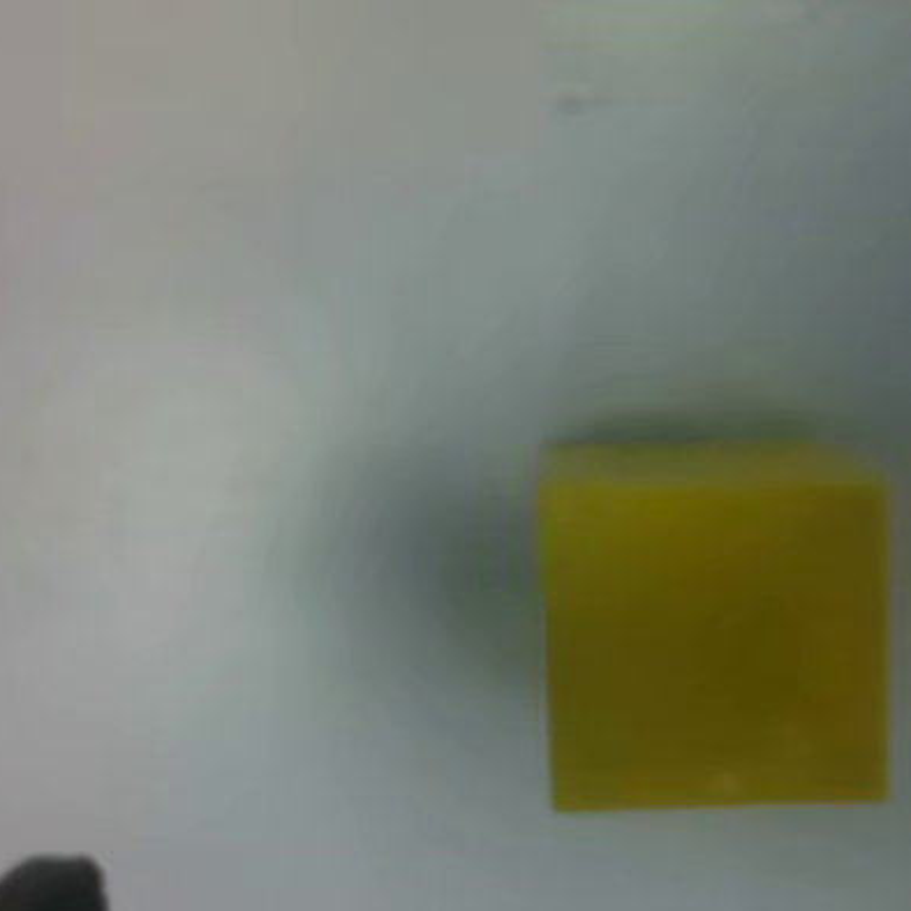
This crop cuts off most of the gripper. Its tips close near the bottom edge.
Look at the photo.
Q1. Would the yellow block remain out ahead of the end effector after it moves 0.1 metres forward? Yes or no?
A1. No

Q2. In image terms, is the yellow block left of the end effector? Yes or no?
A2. No

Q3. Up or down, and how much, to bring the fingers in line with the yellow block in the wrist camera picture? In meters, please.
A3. Up 0.011 metres

